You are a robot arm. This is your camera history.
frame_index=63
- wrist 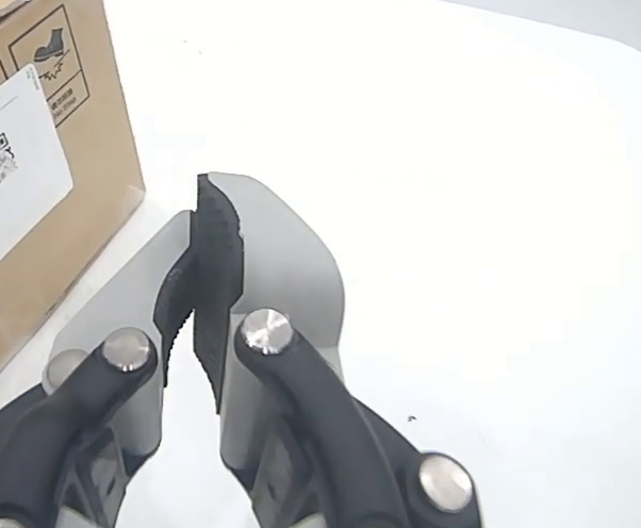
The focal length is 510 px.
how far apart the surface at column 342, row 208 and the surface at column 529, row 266 ~4.6 inches
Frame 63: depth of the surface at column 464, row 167 Looks like 14.5 inches.
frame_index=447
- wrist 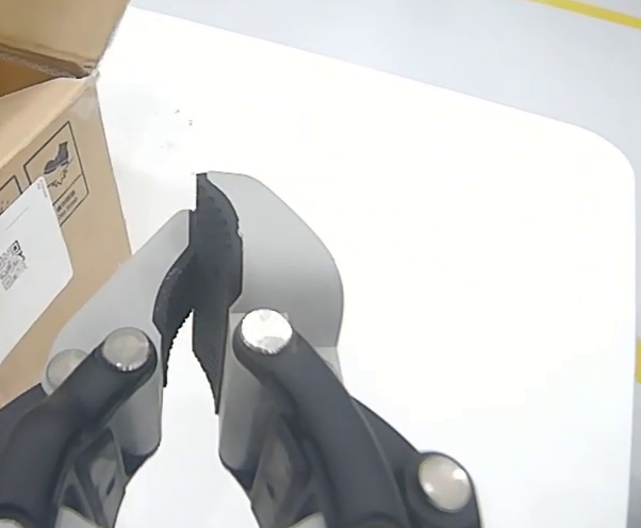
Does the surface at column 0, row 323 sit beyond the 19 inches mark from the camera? No.
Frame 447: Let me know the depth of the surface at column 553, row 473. 12.4 inches.
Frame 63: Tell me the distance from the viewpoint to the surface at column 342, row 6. It's roughly 18.1 inches from the lens.
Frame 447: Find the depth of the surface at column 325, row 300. Around 3.9 inches.
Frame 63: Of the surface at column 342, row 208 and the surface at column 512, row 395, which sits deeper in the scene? The surface at column 342, row 208 is the more distant one.
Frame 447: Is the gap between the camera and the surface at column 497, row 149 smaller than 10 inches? No.
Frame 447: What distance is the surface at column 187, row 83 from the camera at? It's 18.4 inches away.
